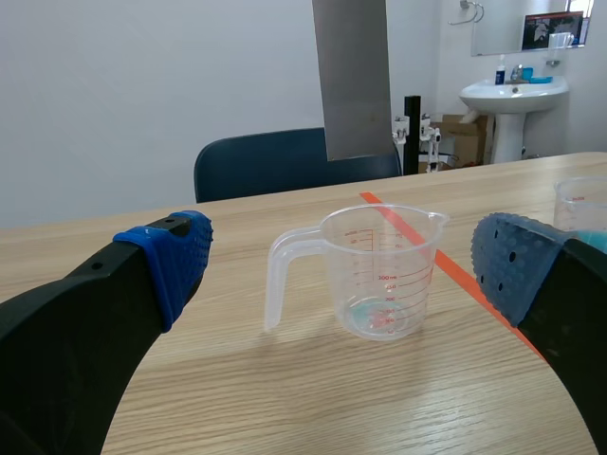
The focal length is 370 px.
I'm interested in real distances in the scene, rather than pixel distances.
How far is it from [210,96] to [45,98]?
0.489m

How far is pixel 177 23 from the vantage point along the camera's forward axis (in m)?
1.164

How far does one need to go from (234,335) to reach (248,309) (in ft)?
0.117

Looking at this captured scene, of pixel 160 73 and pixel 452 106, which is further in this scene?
pixel 452 106

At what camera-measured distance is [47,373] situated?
0.206 feet

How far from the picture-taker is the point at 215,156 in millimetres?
753

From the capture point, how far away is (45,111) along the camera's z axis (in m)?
1.128

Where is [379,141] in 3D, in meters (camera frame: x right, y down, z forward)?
(0.053, -0.067, 0.270)

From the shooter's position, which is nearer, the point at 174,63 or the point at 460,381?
the point at 460,381

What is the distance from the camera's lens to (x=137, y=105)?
1.212 meters

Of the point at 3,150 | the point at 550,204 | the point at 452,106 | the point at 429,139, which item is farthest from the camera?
the point at 452,106

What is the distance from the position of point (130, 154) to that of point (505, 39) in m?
2.135

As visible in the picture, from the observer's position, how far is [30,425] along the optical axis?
61 millimetres

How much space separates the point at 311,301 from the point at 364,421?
134 mm

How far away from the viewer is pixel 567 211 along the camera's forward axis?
0.315 meters

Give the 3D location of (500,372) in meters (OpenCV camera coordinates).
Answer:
(0.132, 0.094, 0.253)

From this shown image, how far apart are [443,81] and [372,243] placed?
2.157m

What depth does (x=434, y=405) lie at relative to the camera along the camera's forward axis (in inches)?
9.12

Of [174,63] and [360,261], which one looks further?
[174,63]

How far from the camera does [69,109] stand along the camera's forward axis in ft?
3.772

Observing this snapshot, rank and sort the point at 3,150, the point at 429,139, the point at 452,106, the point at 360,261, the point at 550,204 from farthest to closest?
the point at 452,106 → the point at 429,139 → the point at 3,150 → the point at 550,204 → the point at 360,261

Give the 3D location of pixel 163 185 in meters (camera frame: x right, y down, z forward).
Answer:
(-0.511, -0.175, 1.328)

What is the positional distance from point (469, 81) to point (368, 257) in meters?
2.343
